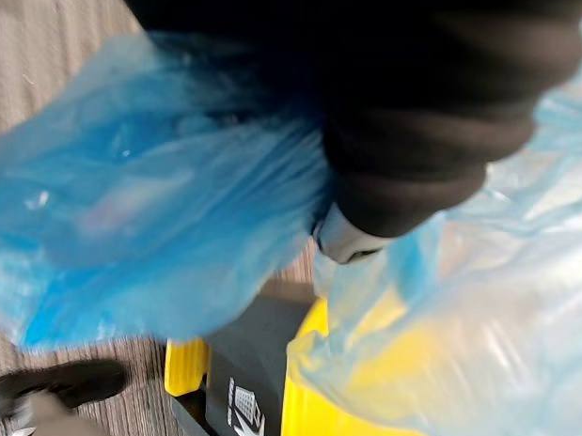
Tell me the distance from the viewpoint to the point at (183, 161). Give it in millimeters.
85 millimeters
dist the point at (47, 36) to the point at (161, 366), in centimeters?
65.2 centimeters
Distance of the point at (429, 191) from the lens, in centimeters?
6.0 centimeters
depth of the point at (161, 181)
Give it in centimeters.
8.6 centimeters
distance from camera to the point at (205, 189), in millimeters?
83 millimeters
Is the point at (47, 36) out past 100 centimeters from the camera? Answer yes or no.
no
